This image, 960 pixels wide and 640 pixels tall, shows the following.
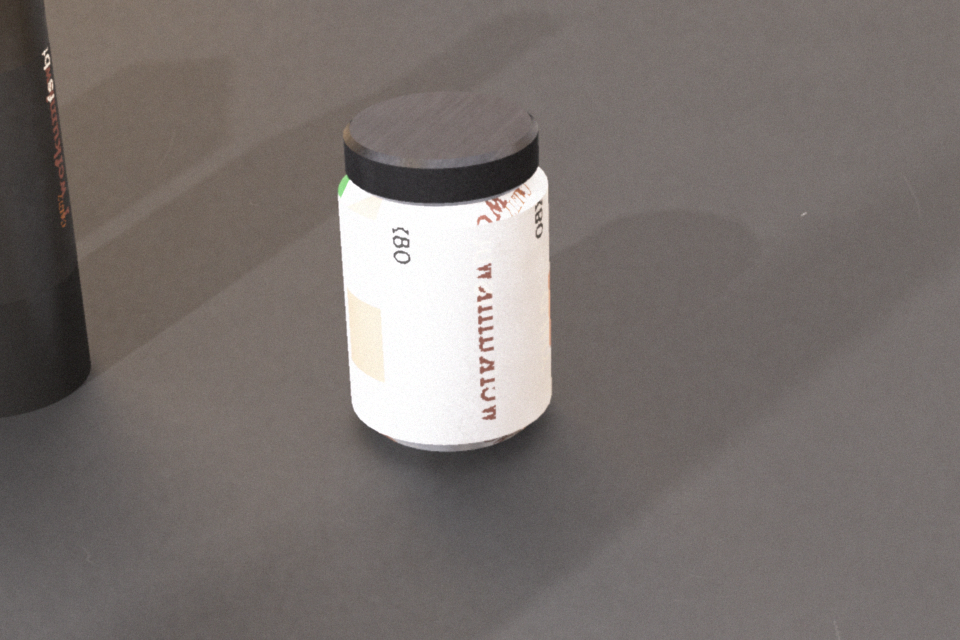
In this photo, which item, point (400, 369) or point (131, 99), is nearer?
point (400, 369)

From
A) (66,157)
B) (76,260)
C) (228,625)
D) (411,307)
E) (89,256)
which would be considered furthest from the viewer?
(66,157)

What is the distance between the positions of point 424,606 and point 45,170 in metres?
0.192

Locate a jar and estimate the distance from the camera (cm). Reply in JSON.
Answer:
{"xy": [446, 269], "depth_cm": 61.9}

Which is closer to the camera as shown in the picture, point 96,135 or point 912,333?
point 912,333

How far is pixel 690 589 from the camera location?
58.3 centimetres

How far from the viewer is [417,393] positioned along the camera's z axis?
0.639 metres

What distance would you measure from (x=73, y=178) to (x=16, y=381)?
0.642ft

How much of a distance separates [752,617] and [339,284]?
246mm

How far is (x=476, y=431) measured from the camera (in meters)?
0.645

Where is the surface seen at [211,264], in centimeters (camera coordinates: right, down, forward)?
(-9.9, -2.1, 78.0)

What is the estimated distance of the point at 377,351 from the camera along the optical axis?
2.100 ft

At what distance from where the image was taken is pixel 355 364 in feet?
2.147

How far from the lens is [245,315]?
74.2 centimetres

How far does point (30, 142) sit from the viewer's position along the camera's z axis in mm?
651

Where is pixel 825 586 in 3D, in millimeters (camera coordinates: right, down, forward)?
(95, 74, 582)

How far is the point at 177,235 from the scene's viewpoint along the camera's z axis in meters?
0.804

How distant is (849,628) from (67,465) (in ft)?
0.809
